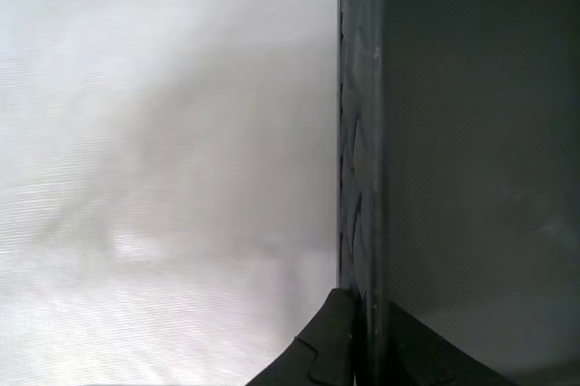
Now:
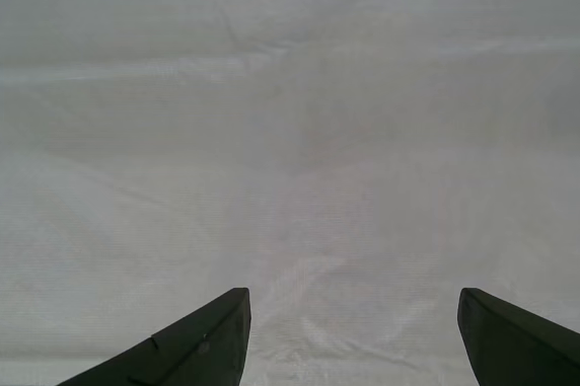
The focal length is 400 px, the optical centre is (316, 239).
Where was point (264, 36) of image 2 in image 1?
out of view
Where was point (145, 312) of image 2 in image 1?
out of view
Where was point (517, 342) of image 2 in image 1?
on the gripper
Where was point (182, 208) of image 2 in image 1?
out of view
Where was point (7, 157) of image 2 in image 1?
out of view
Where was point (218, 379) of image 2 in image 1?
on the gripper
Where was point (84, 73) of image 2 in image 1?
out of view
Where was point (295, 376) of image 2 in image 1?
out of view
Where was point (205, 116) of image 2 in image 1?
out of view
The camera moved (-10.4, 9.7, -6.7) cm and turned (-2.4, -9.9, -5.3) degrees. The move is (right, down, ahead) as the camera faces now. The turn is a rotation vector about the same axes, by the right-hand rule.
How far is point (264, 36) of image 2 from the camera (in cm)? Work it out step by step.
Same point in image 1: out of view, so can't triangulate
Estimated depth ≈ 22.8 cm
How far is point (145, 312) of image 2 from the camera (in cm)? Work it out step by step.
Same point in image 1: out of view, so can't triangulate
Estimated depth ≈ 24.1 cm
